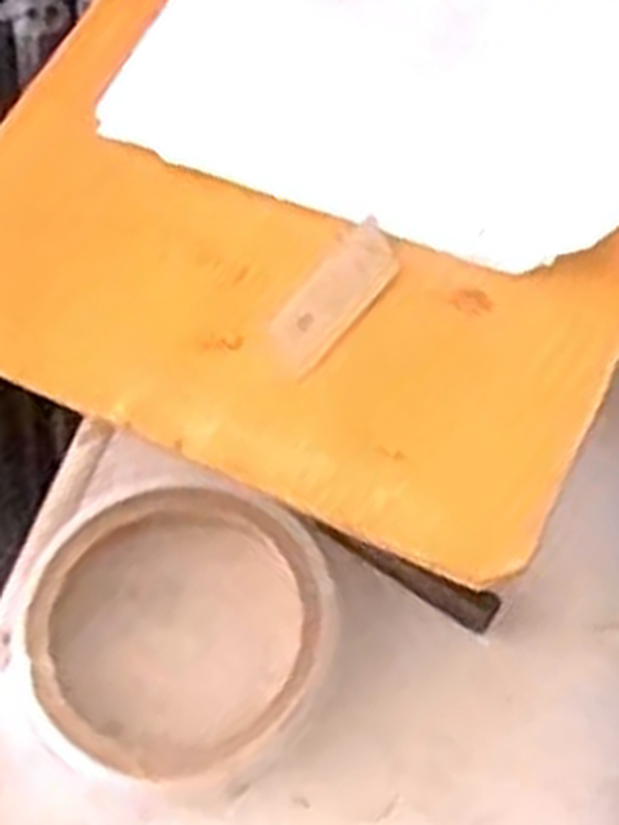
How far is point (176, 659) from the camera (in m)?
0.460
